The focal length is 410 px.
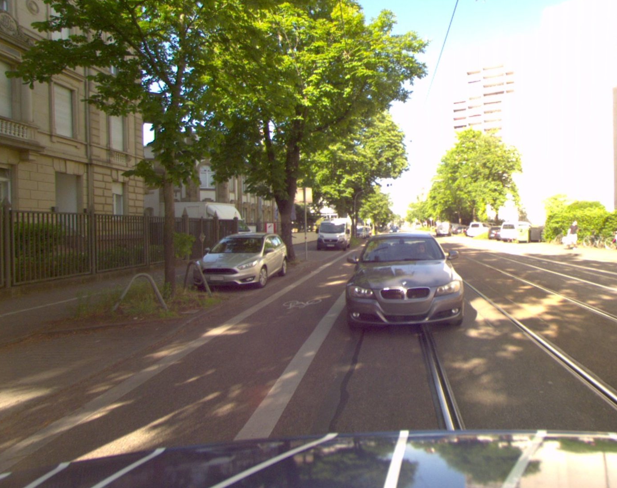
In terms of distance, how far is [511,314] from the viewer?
679 centimetres

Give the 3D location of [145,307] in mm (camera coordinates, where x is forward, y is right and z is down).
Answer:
(8869, -2932, 1201)

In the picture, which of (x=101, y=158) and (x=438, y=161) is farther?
(x=438, y=161)

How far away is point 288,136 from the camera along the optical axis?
1610cm

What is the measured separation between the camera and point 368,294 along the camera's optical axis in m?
5.73

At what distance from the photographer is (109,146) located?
23.3 m

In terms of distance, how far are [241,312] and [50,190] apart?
14.6 meters

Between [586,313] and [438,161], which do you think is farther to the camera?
[438,161]

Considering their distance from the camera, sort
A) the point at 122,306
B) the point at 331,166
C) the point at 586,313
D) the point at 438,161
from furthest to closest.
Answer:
the point at 438,161 → the point at 331,166 → the point at 122,306 → the point at 586,313

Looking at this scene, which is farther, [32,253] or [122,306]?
[32,253]

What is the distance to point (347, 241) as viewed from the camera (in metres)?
29.4

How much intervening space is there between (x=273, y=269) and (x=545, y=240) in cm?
2331

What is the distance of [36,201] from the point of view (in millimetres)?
19576

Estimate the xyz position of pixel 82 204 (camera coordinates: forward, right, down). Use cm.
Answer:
(2198, -995, -194)

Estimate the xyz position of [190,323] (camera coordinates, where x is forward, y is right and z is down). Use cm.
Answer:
(816, -196, 142)

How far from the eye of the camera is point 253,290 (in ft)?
37.4

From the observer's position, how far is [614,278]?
33.0 feet

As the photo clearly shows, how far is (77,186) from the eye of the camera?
2190cm

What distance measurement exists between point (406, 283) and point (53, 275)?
407 inches

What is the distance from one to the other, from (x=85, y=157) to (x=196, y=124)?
1483 cm

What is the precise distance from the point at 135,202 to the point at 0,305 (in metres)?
15.5

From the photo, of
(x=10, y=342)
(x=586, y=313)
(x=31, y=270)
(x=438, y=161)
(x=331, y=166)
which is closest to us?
(x=586, y=313)

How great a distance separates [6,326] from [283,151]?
12660 millimetres
